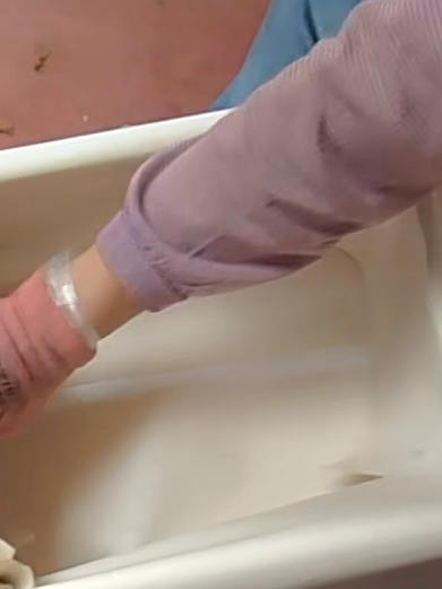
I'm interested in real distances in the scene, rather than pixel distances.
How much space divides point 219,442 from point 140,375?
0.093m

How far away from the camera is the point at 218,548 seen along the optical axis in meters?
0.388

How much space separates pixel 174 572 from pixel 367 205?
226 mm

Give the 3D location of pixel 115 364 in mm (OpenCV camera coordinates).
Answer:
(-89, 60, 593)

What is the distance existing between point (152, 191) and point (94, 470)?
0.232 metres

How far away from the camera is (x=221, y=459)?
0.537 m

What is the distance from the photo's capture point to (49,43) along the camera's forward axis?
42.90 inches

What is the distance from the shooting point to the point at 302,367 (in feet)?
1.926

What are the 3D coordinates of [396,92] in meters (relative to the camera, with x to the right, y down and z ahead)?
(0.078, -0.090, 0.350)

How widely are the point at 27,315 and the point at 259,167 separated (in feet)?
0.557

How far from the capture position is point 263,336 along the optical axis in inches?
24.15

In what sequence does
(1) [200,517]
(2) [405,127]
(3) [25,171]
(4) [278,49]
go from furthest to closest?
(4) [278,49] > (1) [200,517] > (3) [25,171] > (2) [405,127]

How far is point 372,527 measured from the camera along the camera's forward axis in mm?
390

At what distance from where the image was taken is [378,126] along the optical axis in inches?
14.30

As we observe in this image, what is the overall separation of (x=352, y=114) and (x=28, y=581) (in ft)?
1.000

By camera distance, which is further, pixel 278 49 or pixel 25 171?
pixel 278 49

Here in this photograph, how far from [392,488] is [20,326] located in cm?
25.2

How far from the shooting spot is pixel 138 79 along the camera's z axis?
3.507 ft

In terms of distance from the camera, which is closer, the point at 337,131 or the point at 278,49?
the point at 337,131

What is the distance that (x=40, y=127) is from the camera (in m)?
1.017

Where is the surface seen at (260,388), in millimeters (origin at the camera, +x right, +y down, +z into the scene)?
(31, 76, 568)

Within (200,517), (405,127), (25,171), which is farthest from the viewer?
(200,517)

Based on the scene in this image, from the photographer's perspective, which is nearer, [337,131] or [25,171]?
[337,131]
